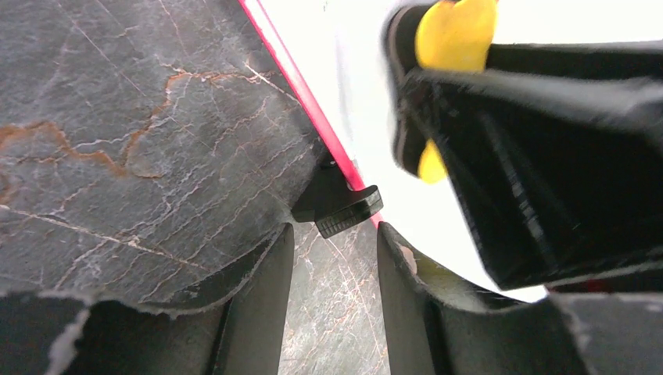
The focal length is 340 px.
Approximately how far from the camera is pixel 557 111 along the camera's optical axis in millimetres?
80

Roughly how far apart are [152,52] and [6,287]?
0.073 m

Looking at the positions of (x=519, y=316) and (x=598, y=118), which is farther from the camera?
(x=598, y=118)

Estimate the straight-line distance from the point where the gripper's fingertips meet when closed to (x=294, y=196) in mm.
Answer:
24

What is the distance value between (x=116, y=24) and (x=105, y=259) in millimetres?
67

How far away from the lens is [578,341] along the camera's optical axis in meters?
0.032

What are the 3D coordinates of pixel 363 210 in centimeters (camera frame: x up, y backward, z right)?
(-1.0, -15.0, 1.2)

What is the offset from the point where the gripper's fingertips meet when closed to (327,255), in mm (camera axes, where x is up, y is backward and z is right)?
(-17, -30, -3)

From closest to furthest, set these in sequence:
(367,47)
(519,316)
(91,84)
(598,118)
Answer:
(519,316) → (598,118) → (91,84) → (367,47)

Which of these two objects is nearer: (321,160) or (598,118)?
(598,118)

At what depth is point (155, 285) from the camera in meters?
0.106

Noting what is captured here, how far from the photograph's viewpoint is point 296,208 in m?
0.156

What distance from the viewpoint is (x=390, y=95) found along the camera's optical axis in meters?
0.130

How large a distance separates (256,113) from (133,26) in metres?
0.050

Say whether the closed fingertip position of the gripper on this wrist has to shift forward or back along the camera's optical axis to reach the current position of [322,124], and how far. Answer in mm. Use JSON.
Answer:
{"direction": "back", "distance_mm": 20}

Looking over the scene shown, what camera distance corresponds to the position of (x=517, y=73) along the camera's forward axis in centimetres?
11.9

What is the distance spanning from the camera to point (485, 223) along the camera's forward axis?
107 mm

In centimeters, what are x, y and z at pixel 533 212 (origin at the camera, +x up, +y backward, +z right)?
(-0.7, -9.2, 5.4)

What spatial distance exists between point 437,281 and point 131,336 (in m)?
0.066

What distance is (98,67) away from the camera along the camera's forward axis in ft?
0.302

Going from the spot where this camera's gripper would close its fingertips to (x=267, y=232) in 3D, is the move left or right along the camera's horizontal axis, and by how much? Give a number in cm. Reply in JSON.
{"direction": "left", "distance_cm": 2.7}

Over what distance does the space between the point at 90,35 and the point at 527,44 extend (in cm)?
13.5

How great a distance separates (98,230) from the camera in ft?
0.306

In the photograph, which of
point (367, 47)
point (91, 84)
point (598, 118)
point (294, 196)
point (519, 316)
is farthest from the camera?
point (294, 196)

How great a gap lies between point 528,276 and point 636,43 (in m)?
0.072

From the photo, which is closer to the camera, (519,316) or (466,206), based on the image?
(519,316)

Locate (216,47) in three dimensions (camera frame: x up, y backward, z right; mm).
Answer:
(51, -121, -44)
